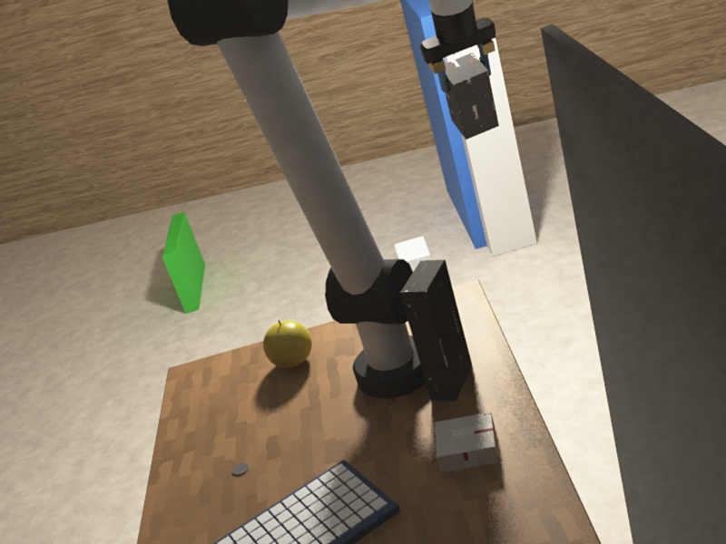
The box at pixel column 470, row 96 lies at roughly 5.3 feet from the camera.
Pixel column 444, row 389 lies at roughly 4.2 feet from the camera.
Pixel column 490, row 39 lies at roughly 5.2 feet from the camera.
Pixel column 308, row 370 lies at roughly 4.8 feet from the camera.
